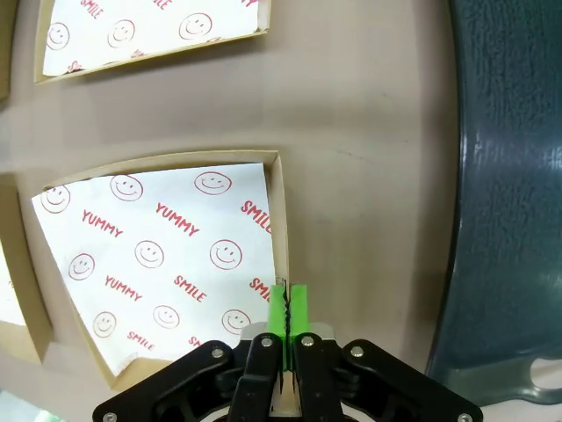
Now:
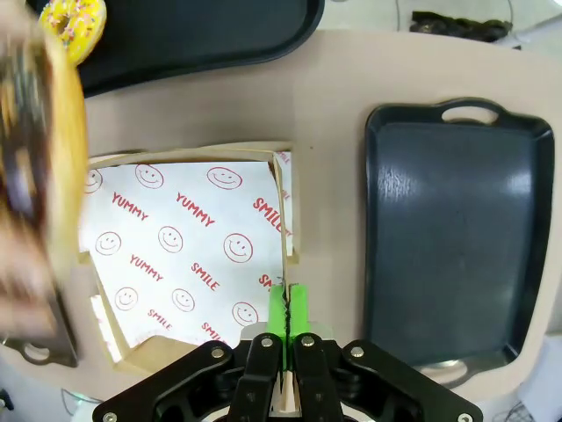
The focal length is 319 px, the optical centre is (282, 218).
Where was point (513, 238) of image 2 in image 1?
out of view
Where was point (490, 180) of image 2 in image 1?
out of view
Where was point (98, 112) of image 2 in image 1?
out of view
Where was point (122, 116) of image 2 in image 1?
out of view
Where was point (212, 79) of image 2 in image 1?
out of view
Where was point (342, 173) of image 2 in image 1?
out of view
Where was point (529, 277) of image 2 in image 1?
out of view
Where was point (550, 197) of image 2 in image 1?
out of view
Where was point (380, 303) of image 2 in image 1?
[482, 194]
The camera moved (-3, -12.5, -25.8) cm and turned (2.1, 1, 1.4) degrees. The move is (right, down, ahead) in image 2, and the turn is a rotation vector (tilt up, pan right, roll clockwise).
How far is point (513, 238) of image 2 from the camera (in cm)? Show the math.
Match in image 1: out of view, so can't triangulate
Estimated depth ≈ 37.5 cm
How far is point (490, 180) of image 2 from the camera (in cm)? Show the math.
Match in image 1: out of view, so can't triangulate
Estimated depth ≈ 36.0 cm
